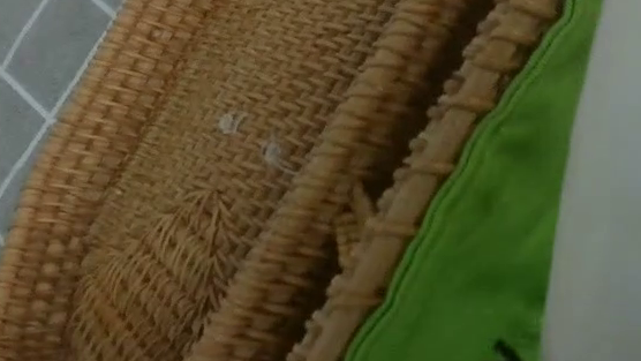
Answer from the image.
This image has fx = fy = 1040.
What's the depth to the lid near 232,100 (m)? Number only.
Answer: 0.347
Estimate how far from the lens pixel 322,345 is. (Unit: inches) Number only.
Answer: 7.5
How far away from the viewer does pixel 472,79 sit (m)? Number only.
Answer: 0.194
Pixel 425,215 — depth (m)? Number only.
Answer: 0.195
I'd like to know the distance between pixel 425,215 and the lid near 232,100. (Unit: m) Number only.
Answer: 0.164
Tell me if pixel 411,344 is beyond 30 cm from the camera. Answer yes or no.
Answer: No.
